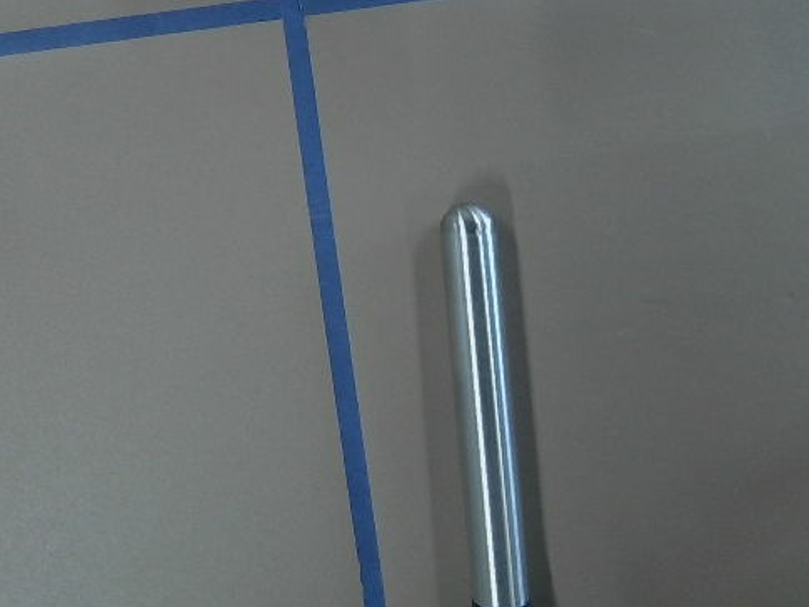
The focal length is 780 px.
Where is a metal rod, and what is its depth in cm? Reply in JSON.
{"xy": [471, 240], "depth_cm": 33.5}
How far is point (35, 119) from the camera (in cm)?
34.0
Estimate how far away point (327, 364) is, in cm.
34.9
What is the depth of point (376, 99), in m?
0.34
